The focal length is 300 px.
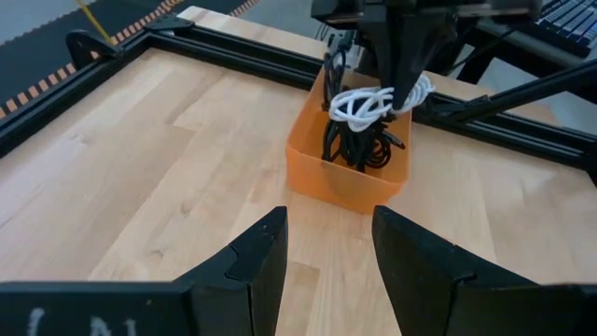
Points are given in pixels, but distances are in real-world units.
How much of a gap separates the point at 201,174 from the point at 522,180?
0.431 m

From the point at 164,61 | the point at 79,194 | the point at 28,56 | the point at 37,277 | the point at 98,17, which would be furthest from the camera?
the point at 98,17

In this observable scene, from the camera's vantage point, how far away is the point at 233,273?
0.198 feet

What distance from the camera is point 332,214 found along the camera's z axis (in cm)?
33.2

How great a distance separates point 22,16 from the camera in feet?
6.526

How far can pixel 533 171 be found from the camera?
1.433 ft

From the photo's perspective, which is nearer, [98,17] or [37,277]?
[37,277]

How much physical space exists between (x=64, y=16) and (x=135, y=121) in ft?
7.968

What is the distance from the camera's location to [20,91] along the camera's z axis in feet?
5.022

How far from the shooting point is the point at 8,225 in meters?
0.268

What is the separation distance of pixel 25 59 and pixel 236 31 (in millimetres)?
1889

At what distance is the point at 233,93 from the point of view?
1.453 feet

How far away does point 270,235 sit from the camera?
0.263 feet

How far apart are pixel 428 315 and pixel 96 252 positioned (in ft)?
0.953

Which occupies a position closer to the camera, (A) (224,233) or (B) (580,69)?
(A) (224,233)

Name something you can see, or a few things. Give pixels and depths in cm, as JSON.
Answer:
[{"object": "orange tray", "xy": [345, 182], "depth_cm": 30.1}]

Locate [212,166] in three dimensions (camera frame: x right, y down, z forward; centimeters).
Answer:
(-10.3, -0.5, 34.9)

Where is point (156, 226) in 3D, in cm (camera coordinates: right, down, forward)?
(-14.0, 5.4, 29.0)
